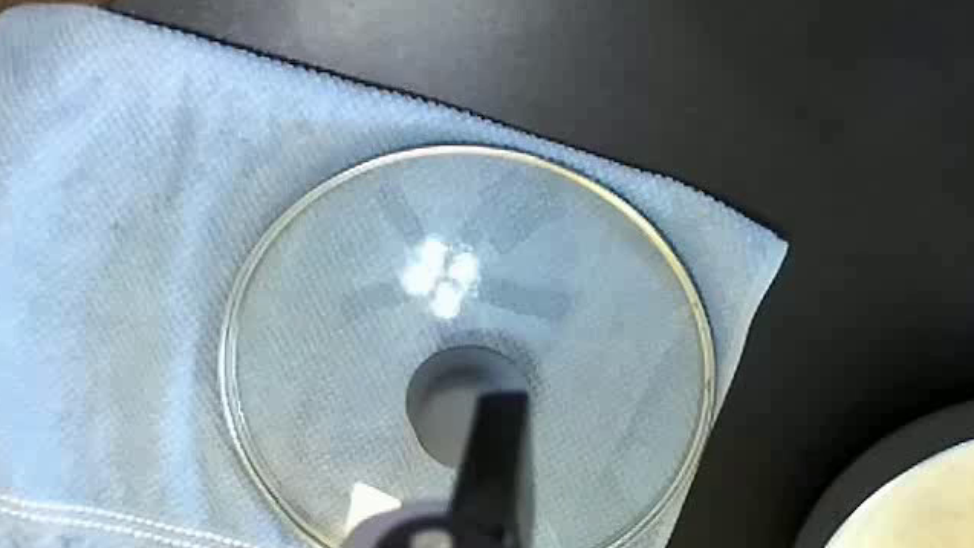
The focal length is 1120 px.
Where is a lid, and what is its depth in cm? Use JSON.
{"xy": [464, 271], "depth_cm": 59.1}
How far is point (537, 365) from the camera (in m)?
0.611
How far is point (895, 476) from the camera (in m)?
0.597
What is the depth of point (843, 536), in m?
0.606
